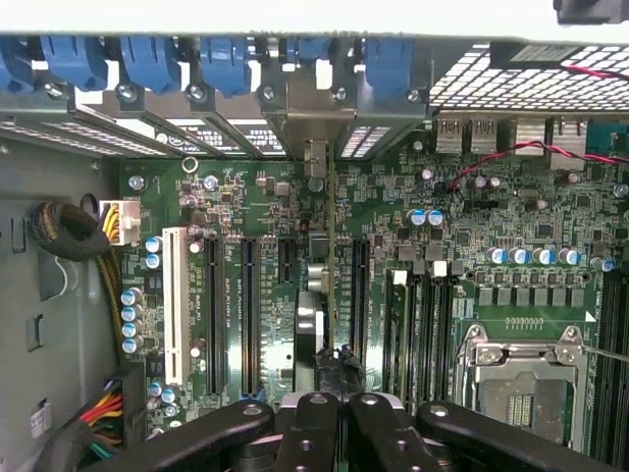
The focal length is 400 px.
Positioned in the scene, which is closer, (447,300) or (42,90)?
(42,90)

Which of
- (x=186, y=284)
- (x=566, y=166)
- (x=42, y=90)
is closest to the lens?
(x=42, y=90)

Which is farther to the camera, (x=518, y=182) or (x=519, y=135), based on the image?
(x=518, y=182)

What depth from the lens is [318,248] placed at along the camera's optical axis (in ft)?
0.563

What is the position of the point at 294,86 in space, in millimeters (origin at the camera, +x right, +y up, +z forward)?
(-6, 42, 114)

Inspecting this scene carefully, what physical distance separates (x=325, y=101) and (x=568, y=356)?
211 millimetres

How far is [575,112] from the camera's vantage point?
7.29 inches

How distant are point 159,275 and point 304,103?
0.494 feet

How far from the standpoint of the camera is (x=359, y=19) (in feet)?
0.238

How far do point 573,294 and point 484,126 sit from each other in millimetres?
110

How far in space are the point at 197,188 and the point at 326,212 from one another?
73 mm

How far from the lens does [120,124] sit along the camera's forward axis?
14.0 centimetres

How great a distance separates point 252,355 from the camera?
0.229 meters

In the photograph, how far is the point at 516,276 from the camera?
0.225 meters

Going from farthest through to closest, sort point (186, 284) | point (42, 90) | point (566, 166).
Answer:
1. point (186, 284)
2. point (566, 166)
3. point (42, 90)

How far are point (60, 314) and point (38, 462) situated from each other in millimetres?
63

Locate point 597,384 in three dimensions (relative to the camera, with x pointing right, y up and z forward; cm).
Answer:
(16.5, -8.7, 22.9)

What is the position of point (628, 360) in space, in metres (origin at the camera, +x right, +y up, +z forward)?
(0.159, -0.063, 0.199)

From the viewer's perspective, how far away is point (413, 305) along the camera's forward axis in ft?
0.740

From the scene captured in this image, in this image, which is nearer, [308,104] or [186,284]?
[308,104]

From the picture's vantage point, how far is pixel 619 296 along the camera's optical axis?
225 millimetres

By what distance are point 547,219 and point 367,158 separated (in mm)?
108

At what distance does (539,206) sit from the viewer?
0.717 ft
